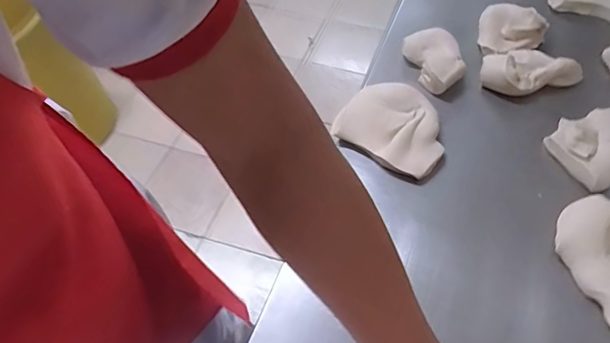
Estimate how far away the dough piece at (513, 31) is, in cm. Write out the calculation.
Opposite edges: (478, 26), (548, 26)
Actual size ≈ 12.4 cm
Size in the image = 548 − 478 = 70 px
Focal length ≈ 450 px
Depth = focal length × actual size / size in the image = 450 × 12.4 / 70 = 79.7 cm
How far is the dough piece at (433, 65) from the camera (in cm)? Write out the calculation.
Opposite edges: (416, 31), (449, 88)
Actual size ≈ 11.0 cm
Size in the image = √((449 − 416)² + (88 − 31)²) = 66 px
Depth = focal length × actual size / size in the image = 450 × 11.0 / 66 = 75.0 cm
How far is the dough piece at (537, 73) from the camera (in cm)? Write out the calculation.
Opposite edges: (480, 81), (579, 64)
Actual size ≈ 16.4 cm
Size in the image = √((579 − 480)² + (81 − 64)²) = 100 px
Depth = focal length × actual size / size in the image = 450 × 16.4 / 100 = 73.8 cm
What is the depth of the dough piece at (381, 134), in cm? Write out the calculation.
Opposite edges: (348, 101), (442, 156)
Actual size ≈ 16.2 cm
Size in the image = √((442 − 348)² + (156 − 101)²) = 109 px
Depth = focal length × actual size / size in the image = 450 × 16.2 / 109 = 66.9 cm
